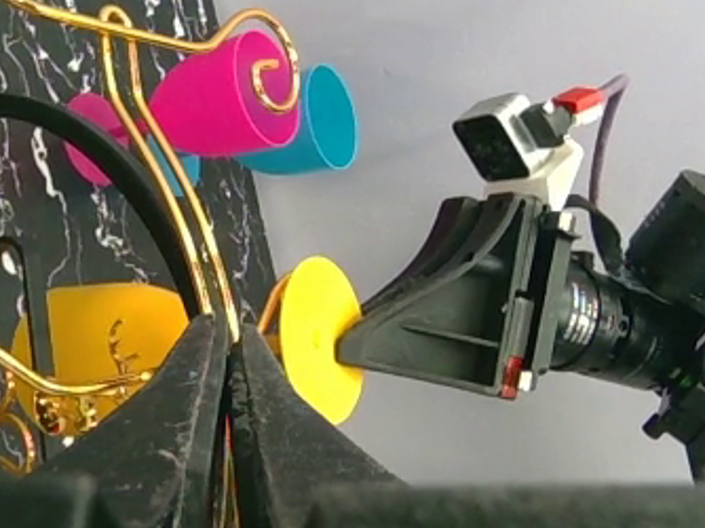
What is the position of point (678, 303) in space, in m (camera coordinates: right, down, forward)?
(0.168, 0.020, 0.458)

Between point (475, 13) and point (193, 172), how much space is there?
296 millimetres

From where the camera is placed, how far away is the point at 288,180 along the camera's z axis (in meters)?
0.88

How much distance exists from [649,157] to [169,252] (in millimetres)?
551

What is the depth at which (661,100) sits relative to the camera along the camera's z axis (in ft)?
2.36

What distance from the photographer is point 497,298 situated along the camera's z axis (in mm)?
420

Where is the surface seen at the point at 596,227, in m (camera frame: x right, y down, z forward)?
(0.127, -0.020, 0.459)

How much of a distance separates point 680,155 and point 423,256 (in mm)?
377

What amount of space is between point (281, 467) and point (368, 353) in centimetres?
31.6

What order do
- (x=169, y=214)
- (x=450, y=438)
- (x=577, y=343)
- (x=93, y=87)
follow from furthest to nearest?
(x=450, y=438) → (x=93, y=87) → (x=577, y=343) → (x=169, y=214)

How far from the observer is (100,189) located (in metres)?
0.64

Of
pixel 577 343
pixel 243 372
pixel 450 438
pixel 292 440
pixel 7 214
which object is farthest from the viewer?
pixel 450 438

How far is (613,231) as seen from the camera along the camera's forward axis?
0.46 m

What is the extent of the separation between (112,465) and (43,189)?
0.55m

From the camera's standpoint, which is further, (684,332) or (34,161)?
(34,161)

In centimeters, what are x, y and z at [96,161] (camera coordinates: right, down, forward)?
(-9.6, -3.8, 29.9)

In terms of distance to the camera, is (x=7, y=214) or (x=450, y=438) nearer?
(x=7, y=214)

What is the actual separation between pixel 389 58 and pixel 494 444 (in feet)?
1.29

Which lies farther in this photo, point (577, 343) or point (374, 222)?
point (374, 222)

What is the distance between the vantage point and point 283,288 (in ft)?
1.19

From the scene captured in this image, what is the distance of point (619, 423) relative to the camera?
0.79 metres

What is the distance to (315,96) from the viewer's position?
662 millimetres

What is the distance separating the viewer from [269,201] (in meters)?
0.87
